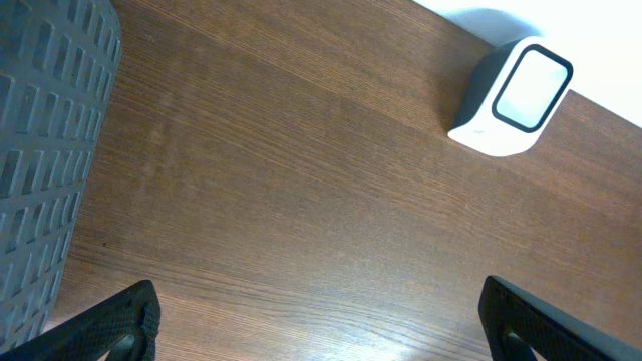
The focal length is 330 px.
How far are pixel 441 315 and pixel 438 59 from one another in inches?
13.46

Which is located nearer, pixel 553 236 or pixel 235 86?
pixel 235 86

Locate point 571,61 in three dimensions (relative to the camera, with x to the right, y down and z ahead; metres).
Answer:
(0.278, -0.135, 0.360)

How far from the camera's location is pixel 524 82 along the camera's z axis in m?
0.36

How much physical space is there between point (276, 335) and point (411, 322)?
17.9cm

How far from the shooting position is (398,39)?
0.41 m

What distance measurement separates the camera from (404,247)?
423mm

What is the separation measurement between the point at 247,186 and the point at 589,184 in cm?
50.7

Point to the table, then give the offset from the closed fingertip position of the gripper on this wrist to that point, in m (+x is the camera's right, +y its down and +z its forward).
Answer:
(300, 201), offset (-0.025, -0.011, 0.293)

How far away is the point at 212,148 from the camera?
363mm

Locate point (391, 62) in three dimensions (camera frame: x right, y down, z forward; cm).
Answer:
(8.7, -15.0, 40.8)

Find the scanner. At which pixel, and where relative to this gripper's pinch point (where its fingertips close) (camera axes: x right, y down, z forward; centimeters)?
(512, 95), offset (21.5, -13.1, 27.0)

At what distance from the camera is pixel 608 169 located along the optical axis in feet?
1.64

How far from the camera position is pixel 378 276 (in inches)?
16.40

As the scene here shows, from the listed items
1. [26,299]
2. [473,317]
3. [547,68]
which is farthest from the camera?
[473,317]

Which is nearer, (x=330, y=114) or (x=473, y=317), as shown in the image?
(x=330, y=114)

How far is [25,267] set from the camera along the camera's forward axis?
22.4cm

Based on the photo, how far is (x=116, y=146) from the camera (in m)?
0.34

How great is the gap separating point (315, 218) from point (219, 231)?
0.368 ft
